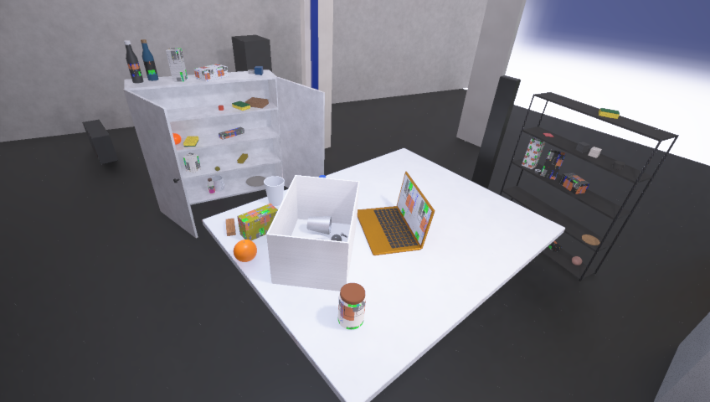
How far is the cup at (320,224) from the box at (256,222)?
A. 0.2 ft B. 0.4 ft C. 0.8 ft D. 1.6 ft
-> C
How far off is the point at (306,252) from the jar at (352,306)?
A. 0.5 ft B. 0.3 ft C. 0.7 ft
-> C
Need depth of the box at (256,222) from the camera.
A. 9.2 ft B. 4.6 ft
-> B
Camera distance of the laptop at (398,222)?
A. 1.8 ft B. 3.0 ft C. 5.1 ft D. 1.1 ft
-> C
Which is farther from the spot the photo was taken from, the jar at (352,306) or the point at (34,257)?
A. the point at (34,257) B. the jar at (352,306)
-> A
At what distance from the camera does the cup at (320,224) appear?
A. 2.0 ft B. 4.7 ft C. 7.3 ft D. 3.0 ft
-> B
